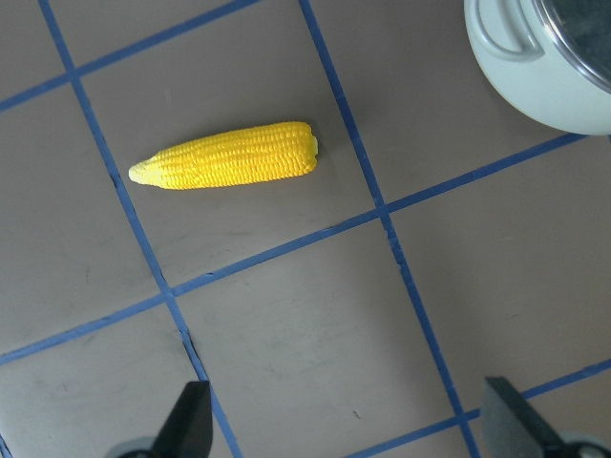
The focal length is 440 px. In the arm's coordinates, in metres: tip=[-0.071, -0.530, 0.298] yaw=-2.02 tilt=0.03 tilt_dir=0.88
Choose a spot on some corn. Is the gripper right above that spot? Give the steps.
Corn: at (274, 152)
Going straight down, the gripper lands at: (329, 258)
Gap right in the image: about -0.050 m
Gap up in the image: about 0.104 m
Image right, in the arm's axes = (cos(yaw), sin(yaw)) = (cos(-2.02), sin(-2.02)) = (-0.434, -0.901)
Image up, in the arm's axes = (-sin(yaw), cos(yaw)) = (0.901, -0.434)
Move = gap right * image right + gap up * image up = -0.050 * (-0.434, -0.901) + 0.104 * (0.901, -0.434) = (0.115, 0.000) m
Target = tip + move = (-0.071, -0.530) + (0.115, 0.000) = (0.044, -0.530) m
Length of the move = sqrt(0.115^2 + 0.000^2) = 0.115 m
Lined up (within 0.02 m)? 0.115 >= 0.02, so no
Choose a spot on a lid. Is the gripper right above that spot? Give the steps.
Lid: at (584, 52)
Going straight down, the gripper lands at: (329, 258)
Gap right in the image: about 0.171 m
Gap up in the image: about 0.163 m
Image right, in the arm's axes = (cos(yaw), sin(yaw)) = (cos(-2.02), sin(-2.02)) = (-0.434, -0.901)
Image up, in the arm's axes = (-sin(yaw), cos(yaw)) = (0.901, -0.434)
Move = gap right * image right + gap up * image up = 0.171 * (-0.434, -0.901) + 0.163 * (0.901, -0.434) = (0.073, -0.225) m
Target = tip + move = (-0.071, -0.530) + (0.073, -0.225) = (0.002, -0.755) m
Length of the move = sqrt(0.073^2 + (-0.225)^2) = 0.237 m
Lined up (within 0.02 m)? 0.237 >= 0.02, so no
